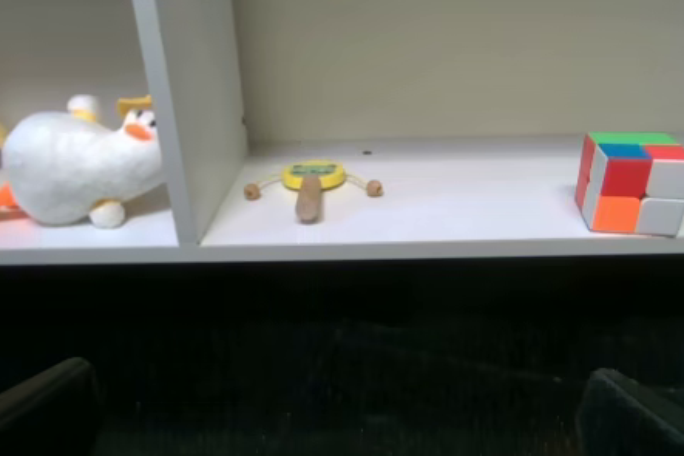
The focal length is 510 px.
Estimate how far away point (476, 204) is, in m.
0.356
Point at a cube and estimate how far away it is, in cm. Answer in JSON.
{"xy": [639, 167], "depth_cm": 28.4}
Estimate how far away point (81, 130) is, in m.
0.330
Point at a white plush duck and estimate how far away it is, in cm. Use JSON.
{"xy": [81, 166], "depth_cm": 32.4}
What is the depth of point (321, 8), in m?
0.439
